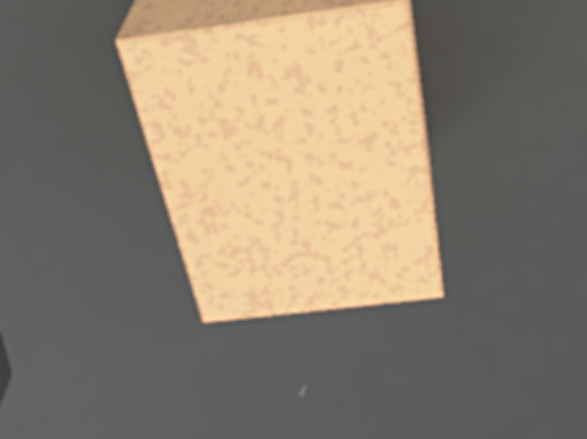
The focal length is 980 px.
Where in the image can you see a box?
(288, 109)

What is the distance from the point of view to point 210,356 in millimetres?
304

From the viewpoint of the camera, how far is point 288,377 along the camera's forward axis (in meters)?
0.307

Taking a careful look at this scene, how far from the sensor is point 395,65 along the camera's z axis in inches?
6.85

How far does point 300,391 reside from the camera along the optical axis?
0.311 m

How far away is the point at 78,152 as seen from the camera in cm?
26.4

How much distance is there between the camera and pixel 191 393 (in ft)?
1.030

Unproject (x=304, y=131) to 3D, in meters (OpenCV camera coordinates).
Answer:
(0.002, -0.017, 0.183)

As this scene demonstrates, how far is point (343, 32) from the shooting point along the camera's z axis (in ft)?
0.561

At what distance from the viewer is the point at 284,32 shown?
0.172 metres
